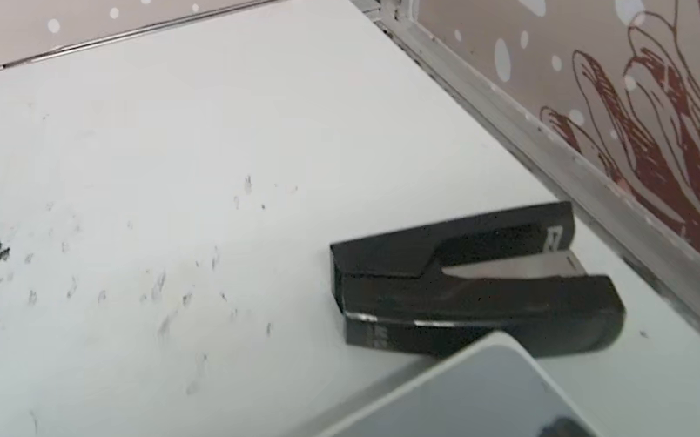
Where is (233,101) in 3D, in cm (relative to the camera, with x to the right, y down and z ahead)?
(-7.7, -7.1, 36.9)

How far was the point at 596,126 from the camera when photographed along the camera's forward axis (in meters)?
0.389

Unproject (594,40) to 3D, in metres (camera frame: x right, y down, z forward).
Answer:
(0.140, -0.100, 0.364)

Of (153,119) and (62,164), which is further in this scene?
(153,119)

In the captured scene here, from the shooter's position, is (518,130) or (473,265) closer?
(473,265)

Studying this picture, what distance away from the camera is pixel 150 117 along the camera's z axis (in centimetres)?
35.6

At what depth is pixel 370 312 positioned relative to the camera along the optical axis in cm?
23.4

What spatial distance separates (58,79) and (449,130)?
0.270m

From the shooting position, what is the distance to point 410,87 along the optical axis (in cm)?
38.2

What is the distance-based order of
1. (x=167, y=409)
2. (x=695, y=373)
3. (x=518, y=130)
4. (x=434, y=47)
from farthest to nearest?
(x=434, y=47), (x=518, y=130), (x=695, y=373), (x=167, y=409)

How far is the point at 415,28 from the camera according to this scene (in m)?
0.522

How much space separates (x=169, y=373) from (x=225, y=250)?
6.4cm

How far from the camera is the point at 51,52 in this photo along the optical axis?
1.467 feet

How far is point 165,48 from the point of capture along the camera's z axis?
41.5 centimetres

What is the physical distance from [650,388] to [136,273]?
0.692 feet

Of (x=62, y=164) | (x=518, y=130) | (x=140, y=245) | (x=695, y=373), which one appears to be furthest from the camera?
(x=518, y=130)

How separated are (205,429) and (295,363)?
42 millimetres

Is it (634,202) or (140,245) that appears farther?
(634,202)

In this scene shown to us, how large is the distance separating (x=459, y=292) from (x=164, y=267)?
0.437 ft

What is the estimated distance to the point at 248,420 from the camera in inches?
9.03

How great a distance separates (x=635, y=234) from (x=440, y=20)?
0.231 metres

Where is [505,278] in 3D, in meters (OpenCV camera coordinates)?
(0.056, 0.019, 0.242)

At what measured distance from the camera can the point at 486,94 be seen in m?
0.459
